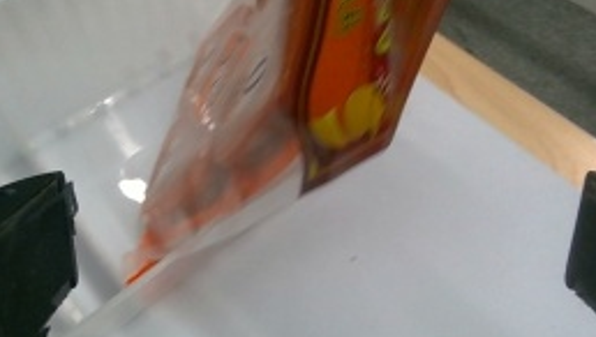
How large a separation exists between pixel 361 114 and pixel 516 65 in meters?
1.26

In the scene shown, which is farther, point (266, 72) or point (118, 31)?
point (118, 31)

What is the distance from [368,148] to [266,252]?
0.511 ft

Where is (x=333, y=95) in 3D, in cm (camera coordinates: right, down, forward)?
(0.9, -1.9, 13.3)

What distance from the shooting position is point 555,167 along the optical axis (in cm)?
33.4

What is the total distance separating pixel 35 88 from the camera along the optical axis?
0.27 meters

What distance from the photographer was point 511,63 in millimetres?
1254

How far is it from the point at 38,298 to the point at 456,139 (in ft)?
0.92

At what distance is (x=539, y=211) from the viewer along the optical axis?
29.4 cm

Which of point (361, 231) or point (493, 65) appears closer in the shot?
point (361, 231)

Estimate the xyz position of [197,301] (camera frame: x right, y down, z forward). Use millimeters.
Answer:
(-51, 67, 254)

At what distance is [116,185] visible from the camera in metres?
0.29

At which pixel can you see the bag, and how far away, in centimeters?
(308, 56), 14.6 centimeters

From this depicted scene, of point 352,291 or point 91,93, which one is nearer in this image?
point 352,291

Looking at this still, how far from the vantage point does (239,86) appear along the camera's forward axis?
200mm

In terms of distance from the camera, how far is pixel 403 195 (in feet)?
0.96

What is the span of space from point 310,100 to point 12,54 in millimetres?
191

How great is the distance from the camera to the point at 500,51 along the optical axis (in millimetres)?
1271
